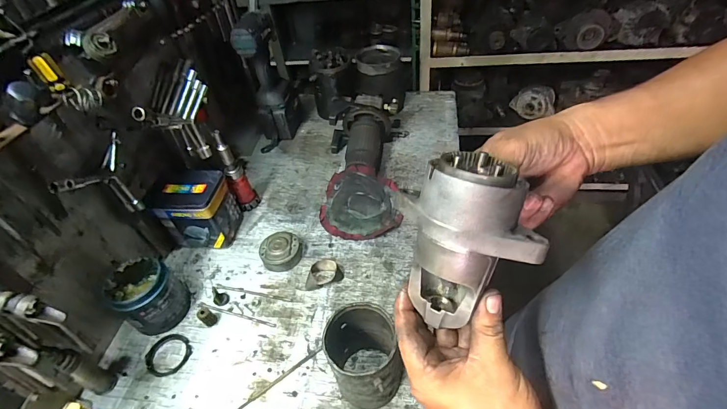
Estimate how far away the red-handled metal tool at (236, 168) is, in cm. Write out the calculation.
Opposite edges: (212, 130), (253, 209)
Actual size across the view ≈ 17.4 cm
Size in pixels = √((253 − 212)² + (209 − 130)²) = 89 px
Focal length ≈ 370 px
Distance from the camera = focal length × actual size / size in pixels = 370 × 17.4 / 89 = 72.3 cm
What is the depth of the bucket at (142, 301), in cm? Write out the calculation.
Opposite edges: (118, 267), (178, 324)
Actual size across the view ≈ 13.5 cm
Size in pixels = √((178 − 118)² + (324 − 267)²) = 83 px
Distance from the camera = focal length × actual size / size in pixels = 370 × 13.5 / 83 = 60.2 cm
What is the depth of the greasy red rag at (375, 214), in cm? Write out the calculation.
Opposite edges: (319, 216), (403, 216)
Actual size across the view ≈ 16.7 cm
Size in pixels = 403 − 319 = 84 px
Distance from the camera = focal length × actual size / size in pixels = 370 × 16.7 / 84 = 73.6 cm
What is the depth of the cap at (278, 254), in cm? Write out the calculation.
Opposite edges: (258, 251), (302, 251)
Actual size across the view ≈ 8.1 cm
Size in pixels = 302 − 258 = 44 px
Distance from the camera = focal length × actual size / size in pixels = 370 × 8.1 / 44 = 68.1 cm
